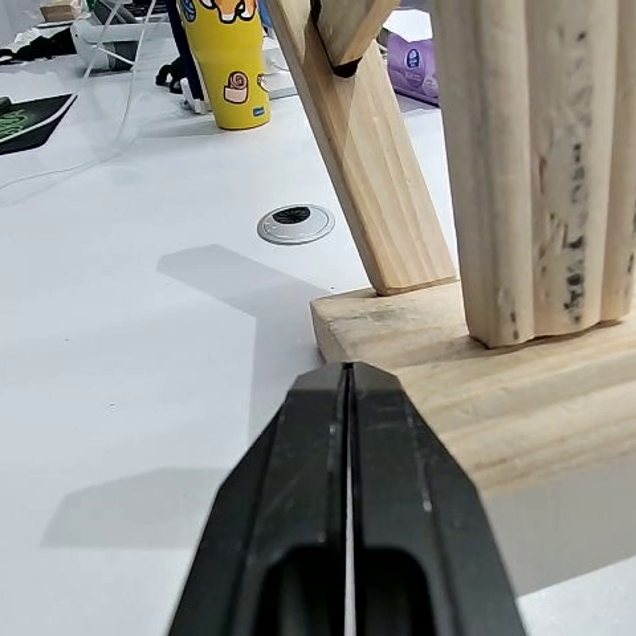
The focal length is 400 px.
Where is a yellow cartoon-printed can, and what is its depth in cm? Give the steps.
Location: (228, 73)
Opposite edges: (198, 68), (263, 54)
Size in the image = sqrt((263 - 198)^2 + (68 - 54)^2) = 66 px
Physical size: about 7.2 cm
Depth = focal length * physical size / size in the image = 400 * 7.2 / 66 = 43.6 cm
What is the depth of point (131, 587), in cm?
13.3
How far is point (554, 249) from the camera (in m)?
0.111
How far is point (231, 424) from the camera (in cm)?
17.6
